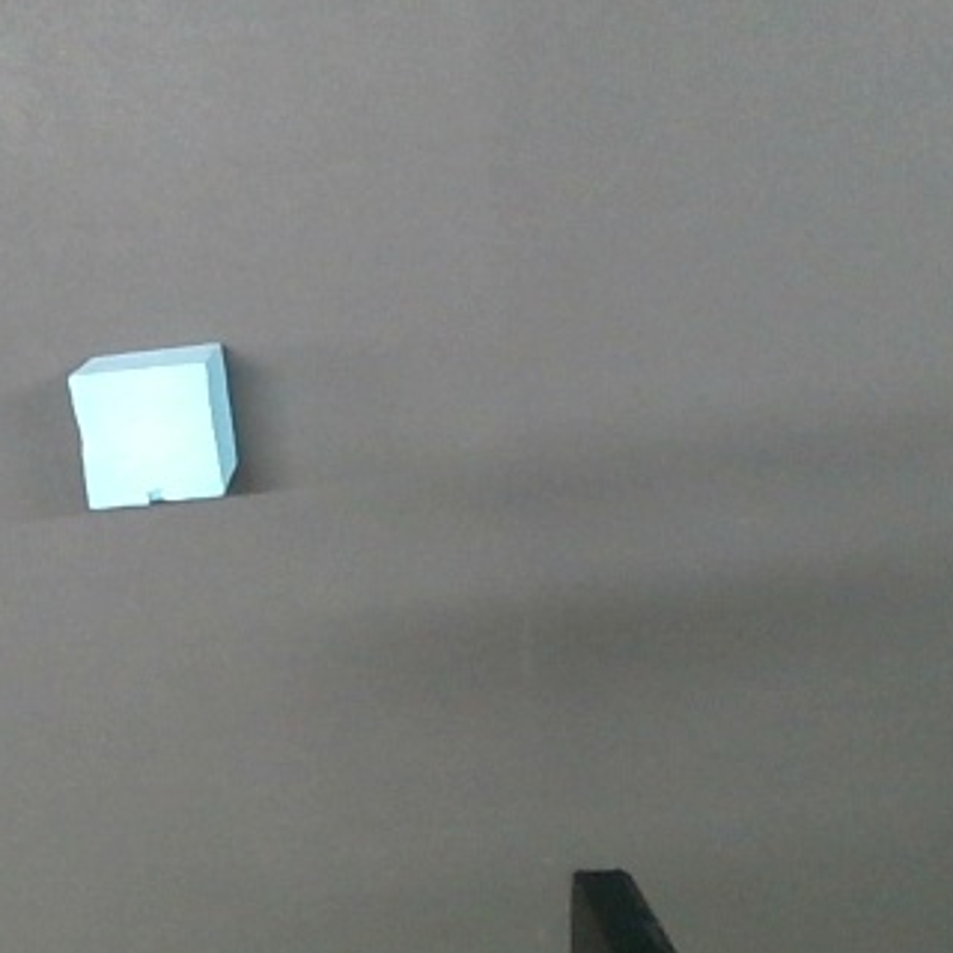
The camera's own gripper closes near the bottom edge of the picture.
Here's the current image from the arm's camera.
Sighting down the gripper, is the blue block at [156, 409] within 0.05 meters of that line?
No
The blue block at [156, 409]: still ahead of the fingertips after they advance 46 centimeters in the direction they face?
No
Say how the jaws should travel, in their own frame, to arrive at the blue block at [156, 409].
0.057 meters left, 0.077 meters up, 0.336 meters forward
